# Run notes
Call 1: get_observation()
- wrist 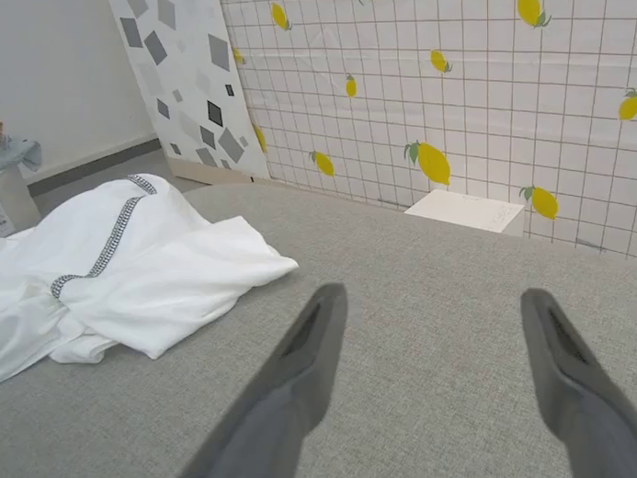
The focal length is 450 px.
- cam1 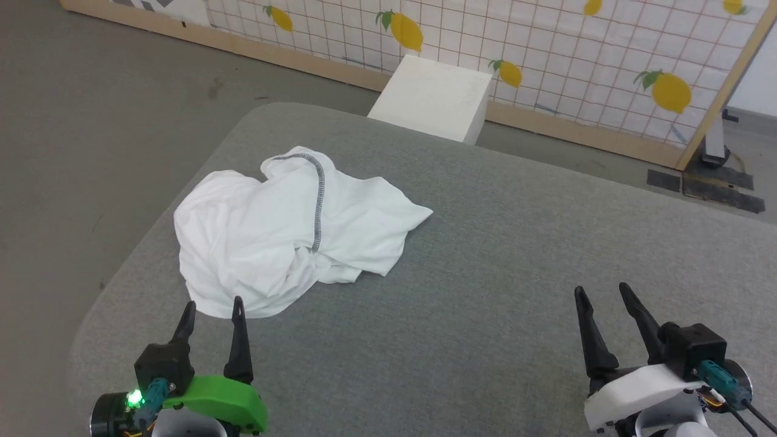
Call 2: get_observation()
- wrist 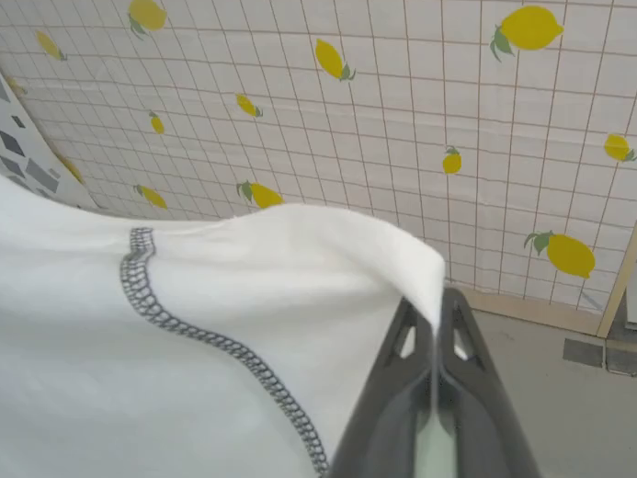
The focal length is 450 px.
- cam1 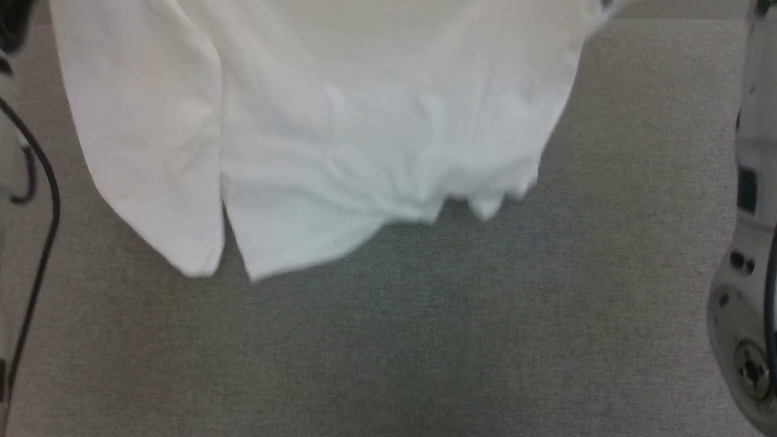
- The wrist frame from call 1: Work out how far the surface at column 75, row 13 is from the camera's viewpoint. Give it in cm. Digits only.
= 186.9
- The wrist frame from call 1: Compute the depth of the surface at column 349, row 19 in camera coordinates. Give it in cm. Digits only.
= 96.2
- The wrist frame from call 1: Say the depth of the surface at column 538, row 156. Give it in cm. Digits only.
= 80.0
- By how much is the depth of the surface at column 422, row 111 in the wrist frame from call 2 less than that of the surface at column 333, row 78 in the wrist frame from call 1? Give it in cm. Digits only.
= 41.6
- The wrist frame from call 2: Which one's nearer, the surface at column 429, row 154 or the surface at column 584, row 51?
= surface at column 584, row 51
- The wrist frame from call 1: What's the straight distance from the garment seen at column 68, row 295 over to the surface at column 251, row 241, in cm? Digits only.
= 12.6
